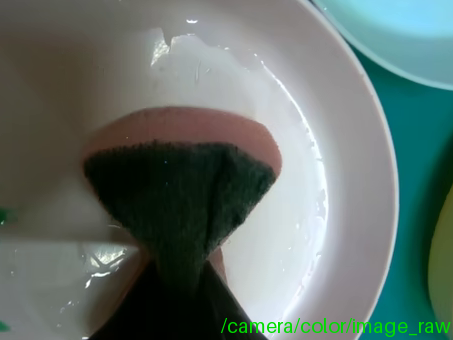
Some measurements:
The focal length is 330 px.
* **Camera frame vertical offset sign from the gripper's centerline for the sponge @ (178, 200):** Up.
